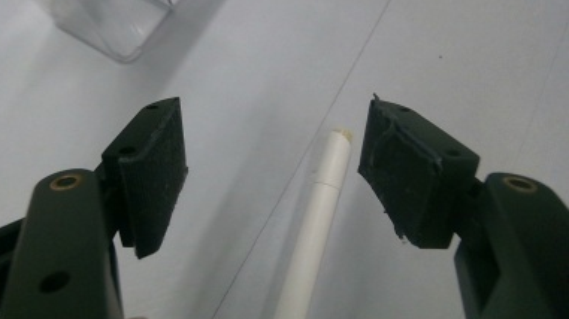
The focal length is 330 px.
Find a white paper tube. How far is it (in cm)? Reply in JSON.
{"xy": [290, 313], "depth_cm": 13.6}
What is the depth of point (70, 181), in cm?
7.5
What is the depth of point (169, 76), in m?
0.175
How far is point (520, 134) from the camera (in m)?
0.162
